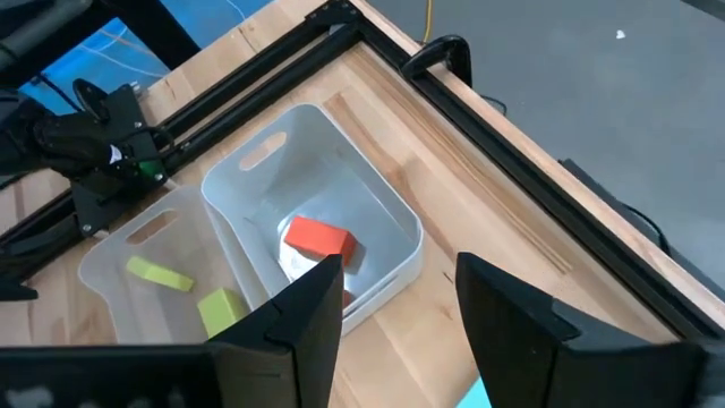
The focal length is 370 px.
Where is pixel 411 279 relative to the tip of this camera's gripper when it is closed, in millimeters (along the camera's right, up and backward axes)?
(28, -50, -228)

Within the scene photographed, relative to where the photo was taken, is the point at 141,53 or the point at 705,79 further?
the point at 141,53

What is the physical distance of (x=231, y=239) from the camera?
354 millimetres

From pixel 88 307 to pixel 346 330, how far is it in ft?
1.07

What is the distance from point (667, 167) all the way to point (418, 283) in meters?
1.27

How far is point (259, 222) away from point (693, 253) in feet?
4.16

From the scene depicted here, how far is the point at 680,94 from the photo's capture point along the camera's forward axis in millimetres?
1277

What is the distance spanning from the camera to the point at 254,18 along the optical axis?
0.57m

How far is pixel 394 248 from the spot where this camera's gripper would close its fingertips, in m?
0.27

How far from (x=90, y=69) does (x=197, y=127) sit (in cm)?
229.3

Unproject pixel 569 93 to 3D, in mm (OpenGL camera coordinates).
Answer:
(760, 424, -1391)

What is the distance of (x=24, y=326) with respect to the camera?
439mm

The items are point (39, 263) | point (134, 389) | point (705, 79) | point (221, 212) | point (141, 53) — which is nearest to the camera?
point (134, 389)

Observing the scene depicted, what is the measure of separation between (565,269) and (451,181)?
0.433ft

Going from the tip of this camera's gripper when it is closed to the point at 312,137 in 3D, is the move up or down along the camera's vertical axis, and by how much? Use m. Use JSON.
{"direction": "up", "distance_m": 0.090}

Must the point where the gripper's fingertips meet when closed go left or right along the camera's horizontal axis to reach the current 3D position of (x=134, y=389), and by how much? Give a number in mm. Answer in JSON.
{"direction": "left", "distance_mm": 34}

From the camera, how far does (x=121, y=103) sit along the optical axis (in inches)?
20.56

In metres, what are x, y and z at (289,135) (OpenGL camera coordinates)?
(-0.085, 0.073, -0.385)

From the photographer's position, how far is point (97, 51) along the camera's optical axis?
220.0 cm

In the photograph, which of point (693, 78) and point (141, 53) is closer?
point (693, 78)

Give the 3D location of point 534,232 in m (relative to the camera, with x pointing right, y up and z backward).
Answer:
(0.150, -0.026, -0.335)

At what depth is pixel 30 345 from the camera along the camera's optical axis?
0.43 meters

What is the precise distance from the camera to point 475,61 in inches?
61.95

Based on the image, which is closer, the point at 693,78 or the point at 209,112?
the point at 209,112

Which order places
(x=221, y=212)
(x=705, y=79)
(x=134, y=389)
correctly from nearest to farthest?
1. (x=134, y=389)
2. (x=221, y=212)
3. (x=705, y=79)

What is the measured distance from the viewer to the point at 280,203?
431mm

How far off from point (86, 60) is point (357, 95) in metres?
2.54
